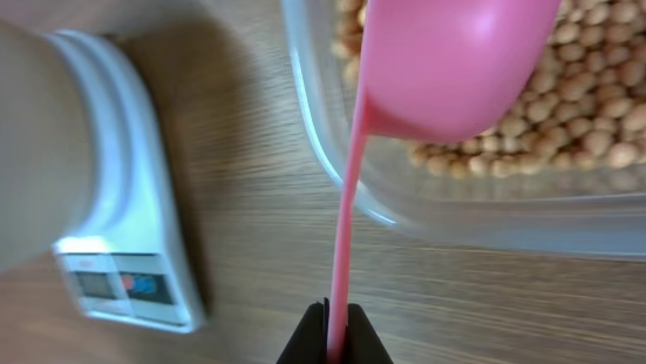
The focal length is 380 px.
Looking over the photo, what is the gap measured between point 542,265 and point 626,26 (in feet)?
0.30

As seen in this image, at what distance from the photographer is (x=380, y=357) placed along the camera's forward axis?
6.6 cm

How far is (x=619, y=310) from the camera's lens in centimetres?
13.6

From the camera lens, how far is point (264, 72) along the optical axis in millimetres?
206

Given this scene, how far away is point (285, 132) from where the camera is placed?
206 millimetres

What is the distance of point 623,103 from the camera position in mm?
123

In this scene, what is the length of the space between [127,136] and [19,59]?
2.52 inches

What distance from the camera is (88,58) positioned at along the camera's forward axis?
0.24 metres

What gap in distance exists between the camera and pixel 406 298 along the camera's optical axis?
0.602ft

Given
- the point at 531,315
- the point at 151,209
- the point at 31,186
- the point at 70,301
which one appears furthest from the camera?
the point at 70,301

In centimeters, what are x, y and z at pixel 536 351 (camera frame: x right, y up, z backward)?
(8.9, -7.1, -15.5)

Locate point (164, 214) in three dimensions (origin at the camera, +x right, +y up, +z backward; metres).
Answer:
(-0.102, -0.021, -0.249)

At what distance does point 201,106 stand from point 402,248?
14.9 cm

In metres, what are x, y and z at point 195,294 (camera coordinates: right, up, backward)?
(-0.087, -0.077, -0.263)

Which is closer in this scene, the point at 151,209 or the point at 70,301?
the point at 151,209

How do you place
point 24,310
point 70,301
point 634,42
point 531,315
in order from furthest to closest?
point 24,310 > point 70,301 > point 531,315 > point 634,42

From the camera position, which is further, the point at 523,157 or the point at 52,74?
the point at 52,74

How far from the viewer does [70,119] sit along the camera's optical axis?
21.7cm

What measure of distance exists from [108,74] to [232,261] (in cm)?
14.0

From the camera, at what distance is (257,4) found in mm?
202

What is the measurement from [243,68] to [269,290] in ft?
0.43

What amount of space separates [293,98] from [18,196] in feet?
0.47

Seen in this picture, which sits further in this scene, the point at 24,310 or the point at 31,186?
the point at 24,310
